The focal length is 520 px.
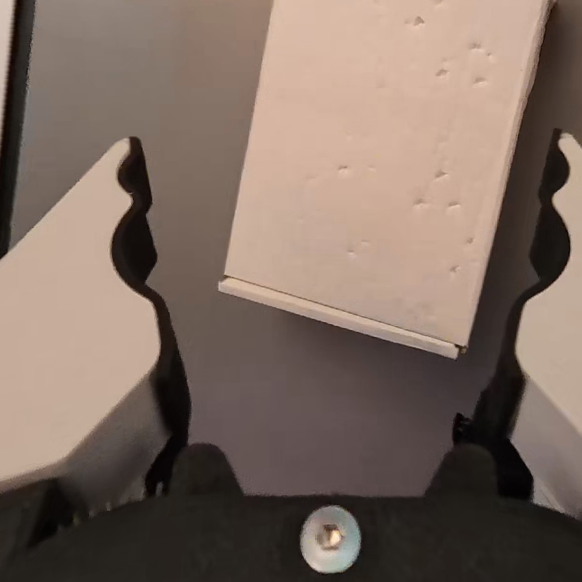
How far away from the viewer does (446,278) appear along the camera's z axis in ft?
0.648

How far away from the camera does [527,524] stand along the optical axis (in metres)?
0.055

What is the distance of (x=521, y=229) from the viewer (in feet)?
0.755

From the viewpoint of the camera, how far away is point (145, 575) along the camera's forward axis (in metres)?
0.057

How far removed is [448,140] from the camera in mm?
183

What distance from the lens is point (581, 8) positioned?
0.638 ft

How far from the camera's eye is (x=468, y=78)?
174mm

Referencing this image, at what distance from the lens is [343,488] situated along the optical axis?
0.977 ft

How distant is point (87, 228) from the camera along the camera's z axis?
101 mm
